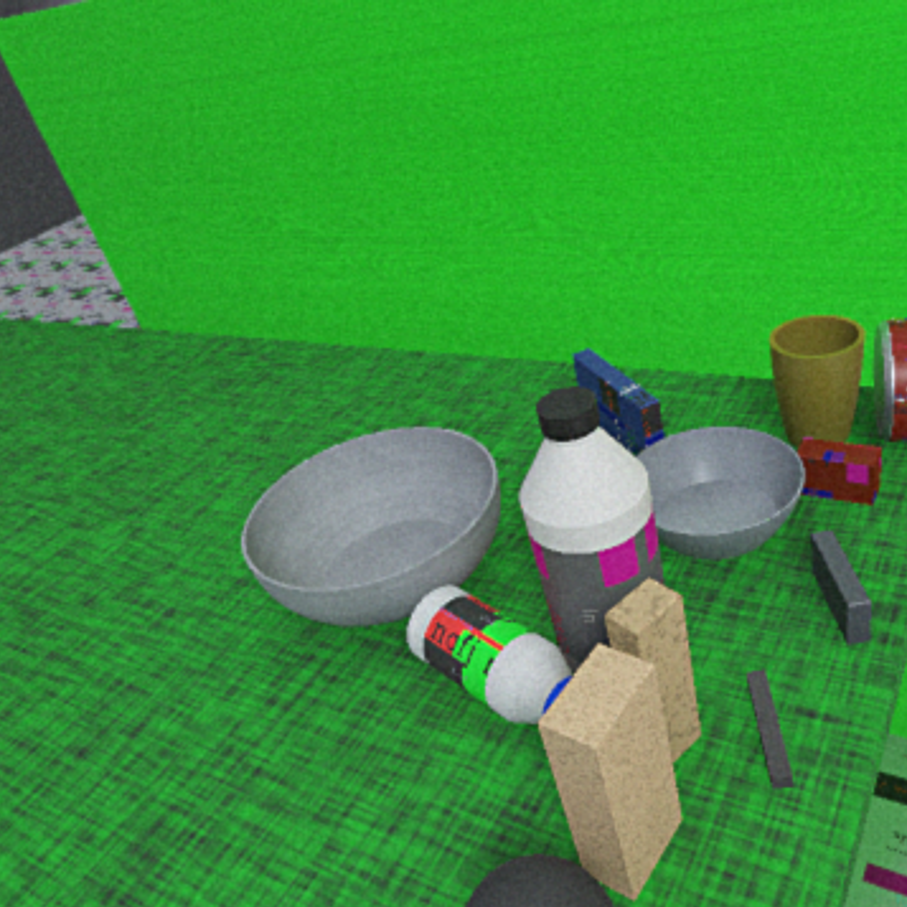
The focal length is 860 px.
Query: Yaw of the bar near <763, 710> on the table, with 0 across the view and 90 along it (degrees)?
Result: 84
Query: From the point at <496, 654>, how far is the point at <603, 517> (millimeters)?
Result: 102
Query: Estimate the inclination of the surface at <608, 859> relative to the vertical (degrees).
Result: 0
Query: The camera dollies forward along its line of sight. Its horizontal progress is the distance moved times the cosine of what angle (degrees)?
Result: 32
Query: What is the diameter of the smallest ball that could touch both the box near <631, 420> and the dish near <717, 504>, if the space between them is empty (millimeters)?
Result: 12
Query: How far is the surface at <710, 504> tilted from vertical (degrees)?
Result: 90
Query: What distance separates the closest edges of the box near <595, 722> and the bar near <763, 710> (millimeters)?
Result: 47
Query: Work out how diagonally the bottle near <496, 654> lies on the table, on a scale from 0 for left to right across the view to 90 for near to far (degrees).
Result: 50
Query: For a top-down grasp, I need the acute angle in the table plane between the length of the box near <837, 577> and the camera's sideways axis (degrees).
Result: 89
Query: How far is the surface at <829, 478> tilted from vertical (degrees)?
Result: 0
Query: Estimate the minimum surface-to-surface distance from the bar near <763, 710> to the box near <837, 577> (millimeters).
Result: 51
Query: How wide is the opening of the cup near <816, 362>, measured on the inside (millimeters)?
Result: 56
